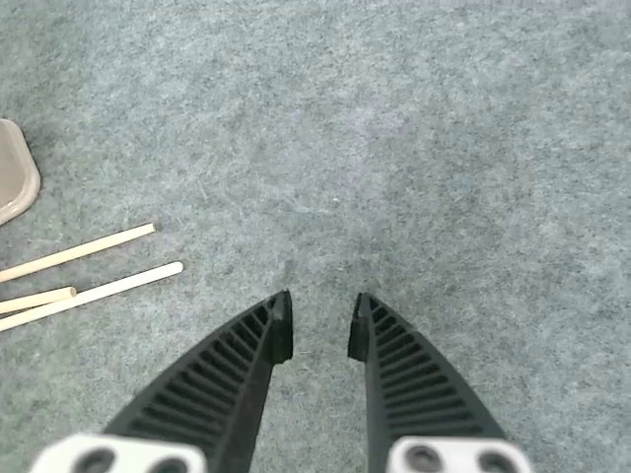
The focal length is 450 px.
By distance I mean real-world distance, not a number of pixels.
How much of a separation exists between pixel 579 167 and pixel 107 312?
9.10 inches

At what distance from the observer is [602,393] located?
169 mm

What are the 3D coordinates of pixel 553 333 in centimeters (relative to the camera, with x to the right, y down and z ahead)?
(9.7, 4.0, 18.0)

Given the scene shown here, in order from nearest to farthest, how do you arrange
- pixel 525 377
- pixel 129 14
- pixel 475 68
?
1. pixel 525 377
2. pixel 475 68
3. pixel 129 14

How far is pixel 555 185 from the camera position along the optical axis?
200mm

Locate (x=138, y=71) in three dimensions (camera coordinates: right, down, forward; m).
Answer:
(-0.104, -0.097, 0.271)

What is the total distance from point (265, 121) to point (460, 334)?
14.5 centimetres

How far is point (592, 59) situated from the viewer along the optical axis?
21.9cm

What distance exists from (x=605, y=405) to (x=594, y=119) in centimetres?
12.6

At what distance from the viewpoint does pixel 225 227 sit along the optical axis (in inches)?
8.82

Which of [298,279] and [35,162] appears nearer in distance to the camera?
[298,279]

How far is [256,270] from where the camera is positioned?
213 mm

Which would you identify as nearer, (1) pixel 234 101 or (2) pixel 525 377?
(2) pixel 525 377

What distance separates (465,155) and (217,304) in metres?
0.137

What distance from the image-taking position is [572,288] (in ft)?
0.604

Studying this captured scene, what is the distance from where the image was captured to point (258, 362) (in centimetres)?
10.7

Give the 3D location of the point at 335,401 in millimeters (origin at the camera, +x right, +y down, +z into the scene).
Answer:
(10, 70, 185)

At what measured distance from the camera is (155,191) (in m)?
0.239

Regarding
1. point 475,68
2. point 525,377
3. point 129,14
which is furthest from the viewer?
point 129,14

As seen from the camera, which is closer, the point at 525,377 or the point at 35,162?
the point at 525,377

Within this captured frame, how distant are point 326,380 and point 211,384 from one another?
0.340ft

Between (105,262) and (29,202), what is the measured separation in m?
0.064

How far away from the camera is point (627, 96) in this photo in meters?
0.210
